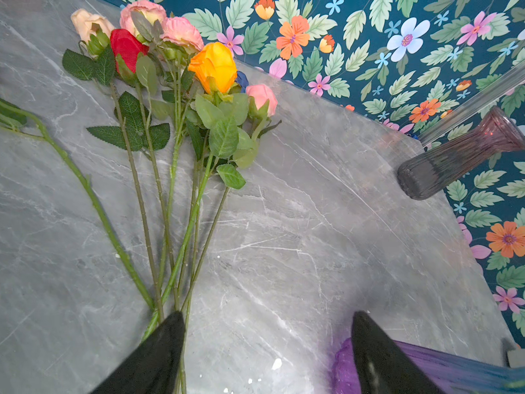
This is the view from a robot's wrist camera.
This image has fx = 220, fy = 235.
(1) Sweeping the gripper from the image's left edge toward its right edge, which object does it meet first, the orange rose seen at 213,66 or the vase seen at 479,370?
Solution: The orange rose.
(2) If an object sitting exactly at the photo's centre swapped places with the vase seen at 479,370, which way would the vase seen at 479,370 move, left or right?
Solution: Left.
